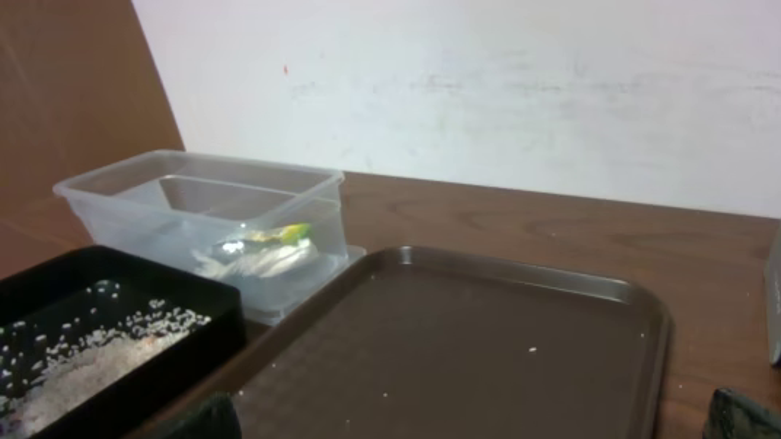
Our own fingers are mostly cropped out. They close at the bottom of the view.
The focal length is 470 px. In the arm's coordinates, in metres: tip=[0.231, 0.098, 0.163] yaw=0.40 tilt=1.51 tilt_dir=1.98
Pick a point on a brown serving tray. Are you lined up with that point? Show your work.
Brown serving tray: pixel (448, 388)
Spot straight below the gripper: below the image
Error right in the image ≈ -0.029 m
Error up in the image ≈ 0.189 m
Image right, in the arm's axes = (cos(yaw), sin(yaw)) = (cos(0.40), sin(0.40)) = (0.921, 0.389)
Image up, in the arm's axes = (-sin(yaw), cos(yaw)) = (-0.389, 0.921)
Move = error right * image right + error up * image up = -0.029 * (0.921, 0.389) + 0.189 * (-0.389, 0.921) = (-0.100, 0.163) m
New position = tip + move = (0.231, 0.098) + (-0.100, 0.163) = (0.131, 0.261) m
Length of the move = sqrt((-0.100)^2 + 0.163^2) = 0.191 m
Lined up (within 0.02 m)? 0.191 >= 0.02, so no
